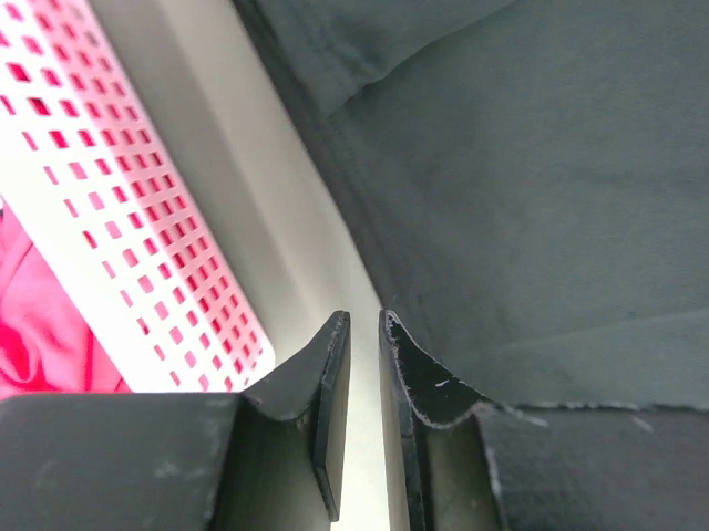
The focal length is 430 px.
Along the camera's viewing axis, the surface at column 599, row 269 is 7 inches out.
The surface at column 394, row 322 appears at a camera distance of 5 inches.
The z-distance from the camera to the surface at column 187, row 379 is 6 inches.
The distance from the surface at column 187, row 379 to the surface at column 643, row 27 is 8 inches.
Seen from the camera, the surface at column 522, row 123 lies at a depth of 7 inches.
